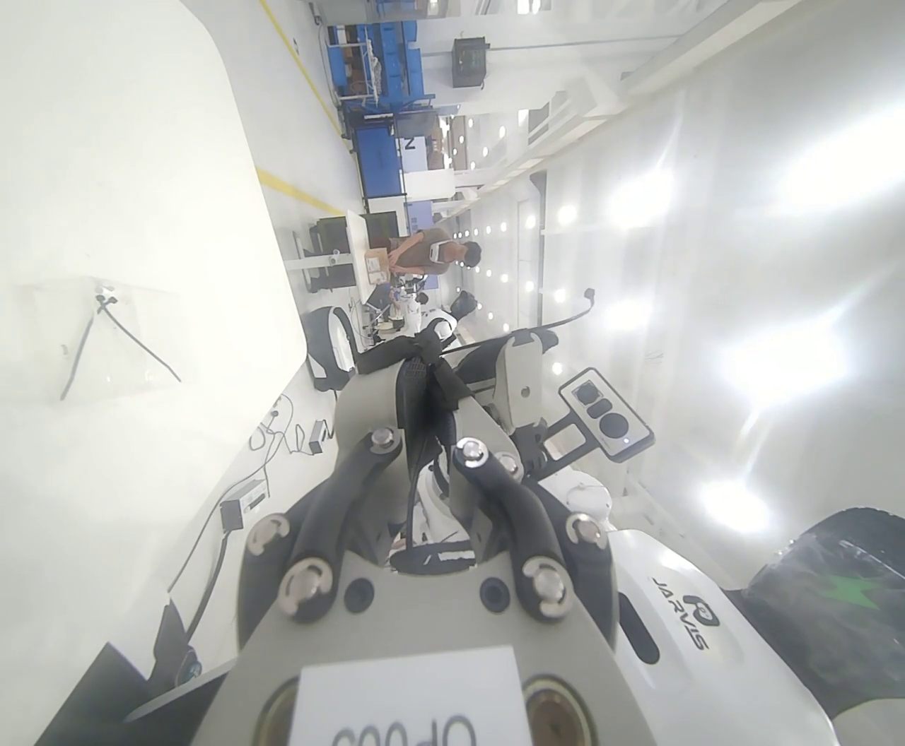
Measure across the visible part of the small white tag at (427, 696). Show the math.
Physical size ≈ 3.5 cm
Endpoints: (298, 696), (522, 696)
Size in the image = 522 − 298 = 224 px
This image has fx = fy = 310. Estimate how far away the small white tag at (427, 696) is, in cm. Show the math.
Depth = focal length × physical size ÷ size in the image = 310 × 3.5 ÷ 224 = 4.8 cm
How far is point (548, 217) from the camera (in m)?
5.924
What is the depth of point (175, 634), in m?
0.668
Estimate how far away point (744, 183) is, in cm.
323.7
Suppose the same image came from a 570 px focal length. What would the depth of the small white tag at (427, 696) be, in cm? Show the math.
Depth = focal length × physical size ÷ size in the image = 570 × 3.5 ÷ 224 = 8.9 cm
